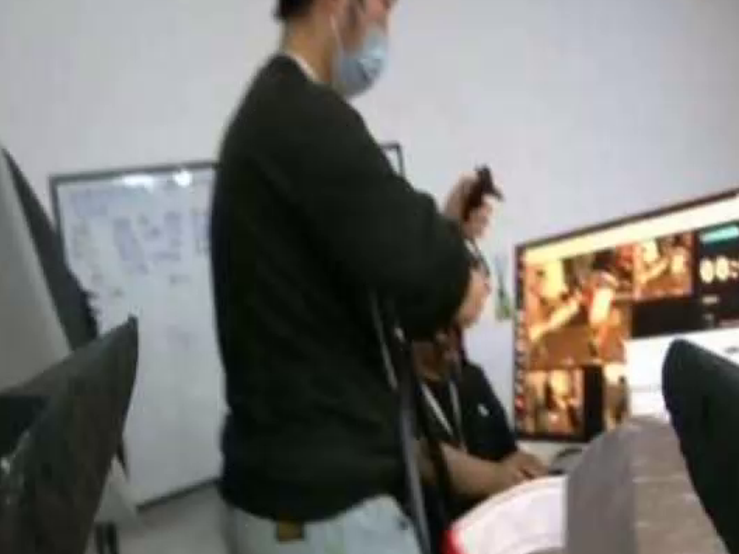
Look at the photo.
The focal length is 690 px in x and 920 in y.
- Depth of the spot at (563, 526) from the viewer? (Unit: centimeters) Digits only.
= 38
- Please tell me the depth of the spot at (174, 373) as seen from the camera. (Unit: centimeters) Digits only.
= 253
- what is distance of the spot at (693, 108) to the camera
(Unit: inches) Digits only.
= 174
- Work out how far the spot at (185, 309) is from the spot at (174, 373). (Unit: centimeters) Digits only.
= 19
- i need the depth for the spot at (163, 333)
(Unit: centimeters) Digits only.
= 252
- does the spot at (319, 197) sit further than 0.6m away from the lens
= Yep.
